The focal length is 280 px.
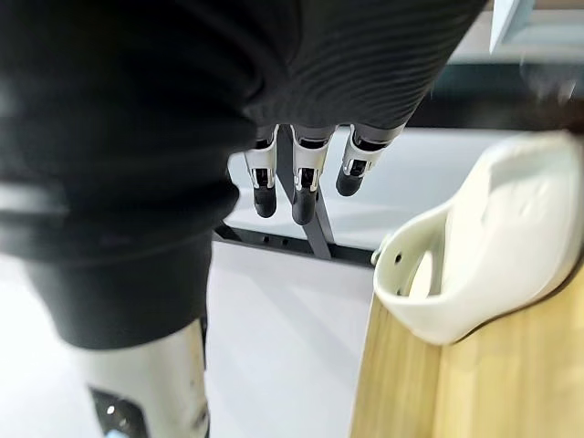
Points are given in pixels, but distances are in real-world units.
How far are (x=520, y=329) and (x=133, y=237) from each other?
0.21m

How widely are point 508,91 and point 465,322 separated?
15.2 cm

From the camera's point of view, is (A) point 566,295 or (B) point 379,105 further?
(A) point 566,295

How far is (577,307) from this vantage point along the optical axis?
5.27 inches

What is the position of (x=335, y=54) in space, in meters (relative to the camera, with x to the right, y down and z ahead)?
(0.010, -0.035, 0.054)

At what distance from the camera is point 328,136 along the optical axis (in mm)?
131

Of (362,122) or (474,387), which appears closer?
(362,122)

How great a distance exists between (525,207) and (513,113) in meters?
0.06

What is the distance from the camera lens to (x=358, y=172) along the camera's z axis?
150 mm

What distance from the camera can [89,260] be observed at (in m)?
0.05

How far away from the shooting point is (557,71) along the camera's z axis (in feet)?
0.46

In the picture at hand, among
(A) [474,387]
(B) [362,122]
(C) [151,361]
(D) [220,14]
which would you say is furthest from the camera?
(A) [474,387]

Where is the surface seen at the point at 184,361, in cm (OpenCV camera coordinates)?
(-2.4, 3.1, 6.5)

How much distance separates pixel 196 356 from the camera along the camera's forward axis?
6.8cm

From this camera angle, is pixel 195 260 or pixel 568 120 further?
pixel 568 120

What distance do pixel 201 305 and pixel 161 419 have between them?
3.0cm

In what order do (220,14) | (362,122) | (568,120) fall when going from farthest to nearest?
(568,120) → (362,122) → (220,14)

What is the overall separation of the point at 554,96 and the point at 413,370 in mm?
272

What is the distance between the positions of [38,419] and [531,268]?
2.392ft

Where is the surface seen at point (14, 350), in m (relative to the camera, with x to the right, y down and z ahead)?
(-0.553, 0.244, 0.550)

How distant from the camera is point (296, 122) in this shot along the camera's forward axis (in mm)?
79

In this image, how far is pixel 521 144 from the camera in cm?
13.2

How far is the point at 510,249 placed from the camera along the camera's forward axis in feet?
0.47
